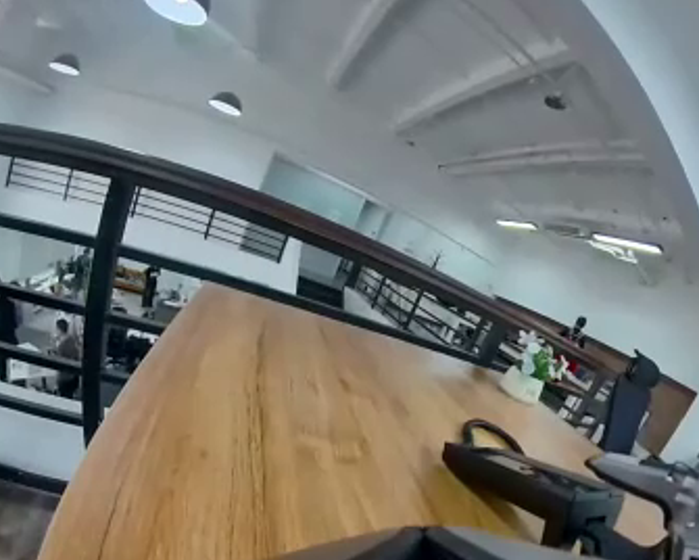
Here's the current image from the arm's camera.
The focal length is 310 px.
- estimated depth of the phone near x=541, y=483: 0.206 m
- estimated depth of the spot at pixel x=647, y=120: 1.079 m
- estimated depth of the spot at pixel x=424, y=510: 0.238 m
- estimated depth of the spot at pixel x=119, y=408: 0.241 m
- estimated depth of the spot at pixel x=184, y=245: 5.320 m
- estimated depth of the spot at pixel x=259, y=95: 5.205 m
